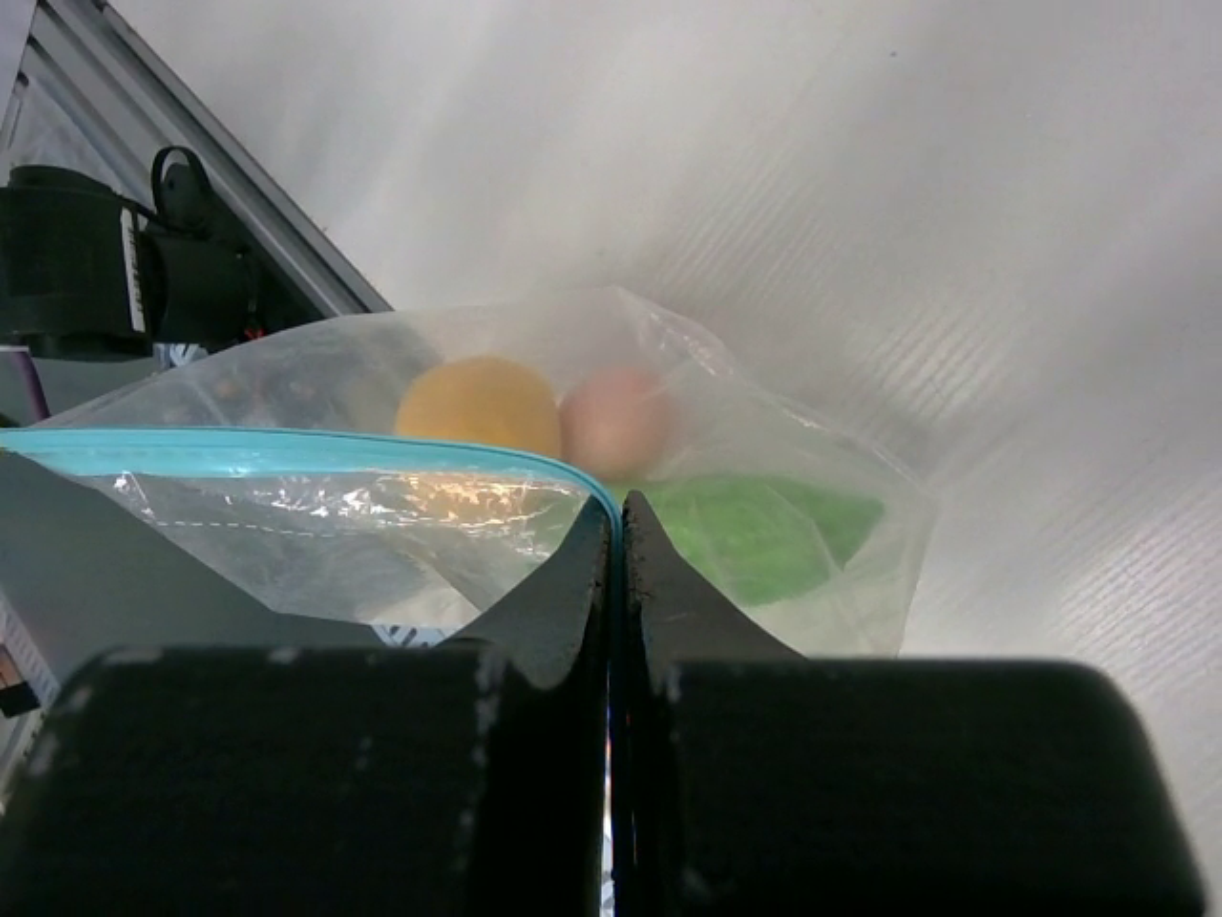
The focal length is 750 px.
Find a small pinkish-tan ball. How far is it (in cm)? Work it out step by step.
Pixel: (617, 419)
Endpoints: (562, 424), (673, 424)
Size in pixels = 673 - 562 = 111 px
Actual size ≈ 4.7 cm
Distance from the camera = focal length × actual size / size in pixels = 750 × 4.7 / 111 = 31.8 cm
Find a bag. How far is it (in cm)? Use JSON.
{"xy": [787, 558], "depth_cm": 30.9}
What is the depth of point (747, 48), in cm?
30.5
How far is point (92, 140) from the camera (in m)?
0.531
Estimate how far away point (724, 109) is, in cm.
31.3
